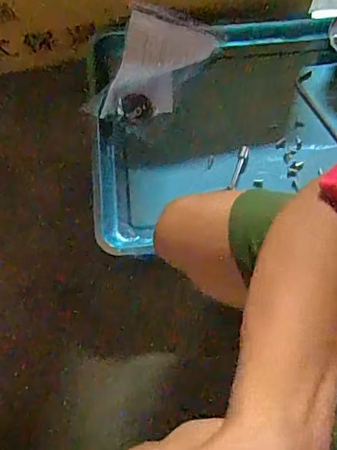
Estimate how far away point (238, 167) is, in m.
0.821
